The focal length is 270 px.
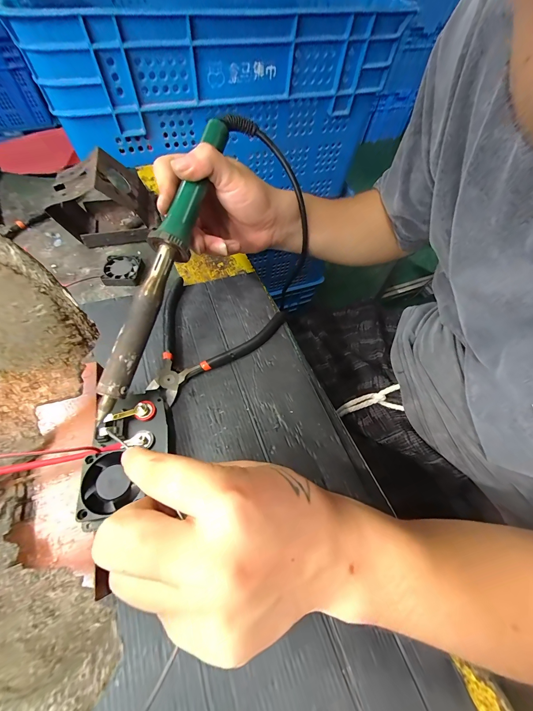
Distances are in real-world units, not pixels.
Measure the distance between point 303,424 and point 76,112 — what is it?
0.524 m

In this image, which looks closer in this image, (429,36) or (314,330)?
(314,330)

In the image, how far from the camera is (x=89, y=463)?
7.18 inches

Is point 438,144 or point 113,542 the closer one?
point 113,542

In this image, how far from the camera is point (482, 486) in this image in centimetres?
29.5

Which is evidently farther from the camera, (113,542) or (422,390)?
(422,390)

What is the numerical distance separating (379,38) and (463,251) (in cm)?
44.8

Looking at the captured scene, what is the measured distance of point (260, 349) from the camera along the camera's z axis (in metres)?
0.285

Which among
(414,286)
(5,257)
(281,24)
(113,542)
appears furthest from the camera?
(414,286)

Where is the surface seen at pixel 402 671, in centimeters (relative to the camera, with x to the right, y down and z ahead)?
(8.5, 19.7, 17.0)

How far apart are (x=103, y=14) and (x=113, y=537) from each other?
1.769 feet

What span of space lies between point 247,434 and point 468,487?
25.7 cm

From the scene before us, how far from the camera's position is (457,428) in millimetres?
304

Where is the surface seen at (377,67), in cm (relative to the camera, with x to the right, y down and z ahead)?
(18.9, -49.1, 46.4)

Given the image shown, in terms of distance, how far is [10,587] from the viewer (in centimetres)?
14.4

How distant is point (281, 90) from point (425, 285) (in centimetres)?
102.4

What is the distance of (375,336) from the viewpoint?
404 millimetres

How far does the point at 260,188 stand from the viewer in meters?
0.249

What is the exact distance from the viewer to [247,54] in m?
0.396

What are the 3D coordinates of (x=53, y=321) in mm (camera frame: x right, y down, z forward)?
(-148, -23, 189)

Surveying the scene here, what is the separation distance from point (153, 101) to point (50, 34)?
12.2cm

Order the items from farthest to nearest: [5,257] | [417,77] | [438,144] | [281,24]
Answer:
1. [417,77]
2. [281,24]
3. [438,144]
4. [5,257]

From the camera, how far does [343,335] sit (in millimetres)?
431
